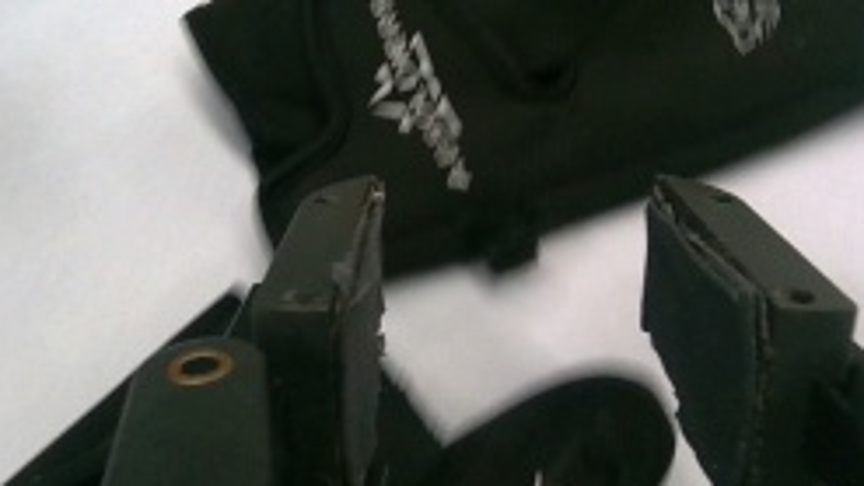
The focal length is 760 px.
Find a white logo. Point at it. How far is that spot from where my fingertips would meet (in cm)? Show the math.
Where the fingertips would meet: at (510, 239), depth ≈ 11.2 cm
White logo: at (407, 99), depth ≈ 17.1 cm
Ahead = object depth − fingertip depth = 17.1 − 11.2 = 5.9 cm
Right of the fingertips ≈ -1.8 cm
Down from the fingertips ≈ -2.8 cm
Distance = √(ahead² + right² + down²) = √(5.9² + (-1.8)² + (-2.8)²) = 6.8 cm
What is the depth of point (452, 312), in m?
0.162
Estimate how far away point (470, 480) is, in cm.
12.2
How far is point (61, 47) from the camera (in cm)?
21.7
